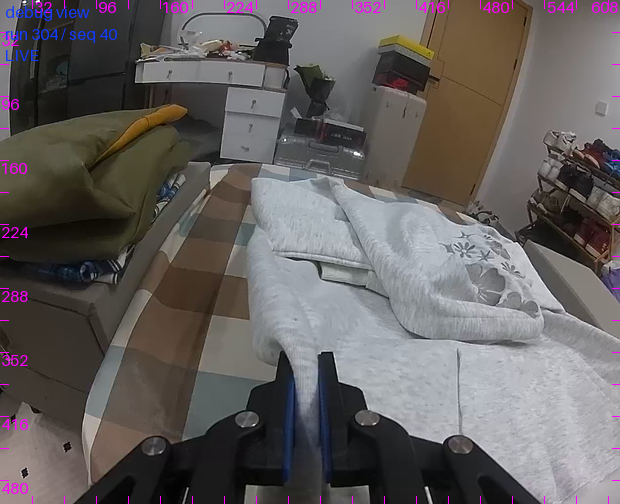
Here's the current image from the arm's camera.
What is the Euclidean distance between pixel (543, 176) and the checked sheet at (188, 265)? 6.5 feet
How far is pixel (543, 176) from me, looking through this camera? 4.6 feet
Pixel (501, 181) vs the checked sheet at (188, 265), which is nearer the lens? the checked sheet at (188, 265)
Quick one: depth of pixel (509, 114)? 6.5 feet
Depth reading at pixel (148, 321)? 0.7 feet
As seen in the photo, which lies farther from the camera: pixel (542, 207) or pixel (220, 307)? pixel (542, 207)
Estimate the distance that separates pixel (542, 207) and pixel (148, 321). 6.5 feet
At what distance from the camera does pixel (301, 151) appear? 5.0 feet
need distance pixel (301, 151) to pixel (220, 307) 4.6 feet
